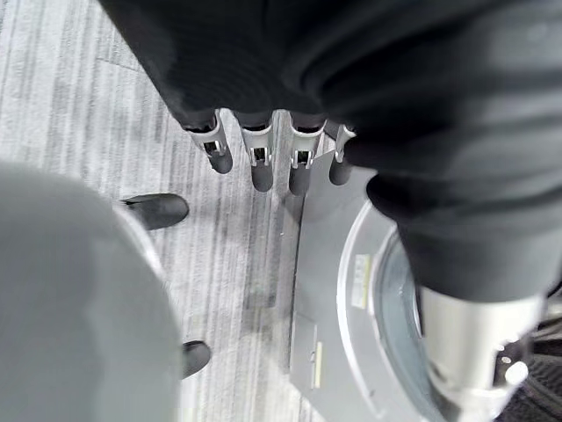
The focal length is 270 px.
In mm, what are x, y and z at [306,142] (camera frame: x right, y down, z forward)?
(11, -48, 157)

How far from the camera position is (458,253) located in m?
0.073

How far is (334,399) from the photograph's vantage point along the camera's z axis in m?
0.537

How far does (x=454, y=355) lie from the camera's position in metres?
0.090

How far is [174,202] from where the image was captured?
55.0 centimetres

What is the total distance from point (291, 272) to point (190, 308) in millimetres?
241

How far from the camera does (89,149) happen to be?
1.634 ft

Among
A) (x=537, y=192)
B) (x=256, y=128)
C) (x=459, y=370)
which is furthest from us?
(x=256, y=128)

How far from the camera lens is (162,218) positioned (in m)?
0.541

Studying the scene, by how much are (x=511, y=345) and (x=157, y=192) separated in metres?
0.575

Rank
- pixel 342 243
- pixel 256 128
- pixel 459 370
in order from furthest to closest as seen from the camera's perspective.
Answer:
1. pixel 342 243
2. pixel 256 128
3. pixel 459 370

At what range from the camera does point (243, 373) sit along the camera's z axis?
63.9 centimetres

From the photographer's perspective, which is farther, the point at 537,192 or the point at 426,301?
the point at 426,301

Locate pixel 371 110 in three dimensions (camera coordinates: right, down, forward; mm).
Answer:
(19, -26, 61)

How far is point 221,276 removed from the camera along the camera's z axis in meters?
0.606

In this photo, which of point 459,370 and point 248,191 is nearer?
point 459,370

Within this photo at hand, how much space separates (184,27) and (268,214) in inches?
22.72

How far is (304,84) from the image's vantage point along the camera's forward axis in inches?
2.75

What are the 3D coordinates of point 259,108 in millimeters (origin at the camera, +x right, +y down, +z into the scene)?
(-9, -39, 90)

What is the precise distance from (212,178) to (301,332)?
1.345ft

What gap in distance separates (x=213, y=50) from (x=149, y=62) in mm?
21

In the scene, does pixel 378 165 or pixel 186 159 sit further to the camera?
pixel 186 159

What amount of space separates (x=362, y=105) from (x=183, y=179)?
557mm
